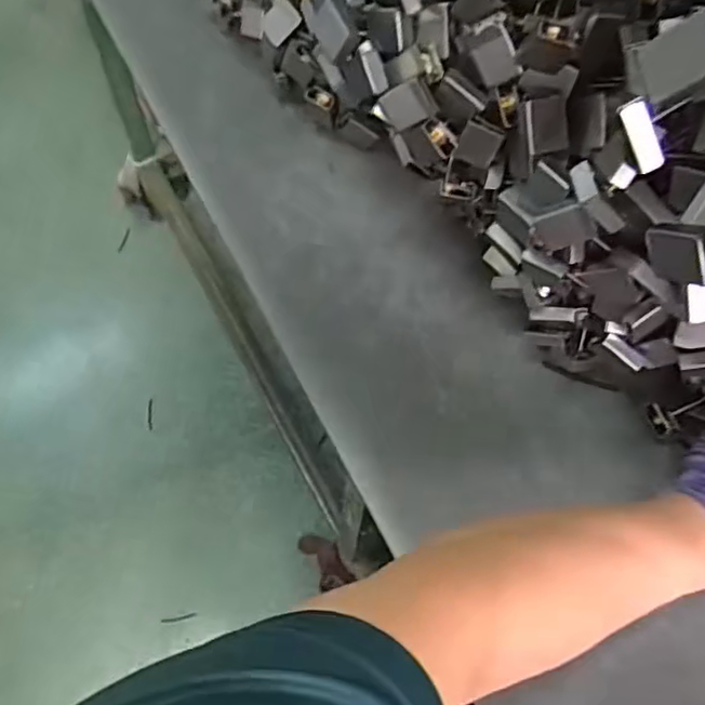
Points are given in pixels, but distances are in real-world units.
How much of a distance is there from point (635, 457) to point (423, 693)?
353 millimetres

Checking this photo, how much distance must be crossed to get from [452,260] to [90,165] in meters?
1.180

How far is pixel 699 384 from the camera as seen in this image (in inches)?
20.48

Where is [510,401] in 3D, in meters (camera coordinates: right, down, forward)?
(0.125, 0.039, 0.549)

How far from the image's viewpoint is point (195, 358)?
1.362m

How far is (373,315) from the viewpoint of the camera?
590 mm

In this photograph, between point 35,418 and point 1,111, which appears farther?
point 1,111

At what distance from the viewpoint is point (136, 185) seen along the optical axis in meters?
1.466

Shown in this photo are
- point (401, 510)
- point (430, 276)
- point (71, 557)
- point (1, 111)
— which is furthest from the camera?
point (1, 111)

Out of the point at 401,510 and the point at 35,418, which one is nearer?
the point at 401,510

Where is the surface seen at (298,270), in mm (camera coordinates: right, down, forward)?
(-46, -70, 597)

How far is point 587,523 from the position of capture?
0.374 metres

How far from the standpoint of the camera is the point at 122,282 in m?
1.446

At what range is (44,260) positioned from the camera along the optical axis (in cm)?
145.1

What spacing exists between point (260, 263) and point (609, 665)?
40.9 centimetres

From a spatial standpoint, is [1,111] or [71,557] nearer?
[71,557]

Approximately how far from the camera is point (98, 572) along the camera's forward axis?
3.835 ft

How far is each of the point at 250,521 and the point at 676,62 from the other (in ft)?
3.519

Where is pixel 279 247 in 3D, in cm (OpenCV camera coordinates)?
(-6.3, -9.1, 60.5)

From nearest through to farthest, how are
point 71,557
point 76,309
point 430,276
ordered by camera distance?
point 430,276
point 71,557
point 76,309

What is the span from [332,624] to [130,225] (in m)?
1.368

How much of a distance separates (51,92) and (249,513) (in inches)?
47.09

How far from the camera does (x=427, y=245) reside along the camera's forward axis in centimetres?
61.5
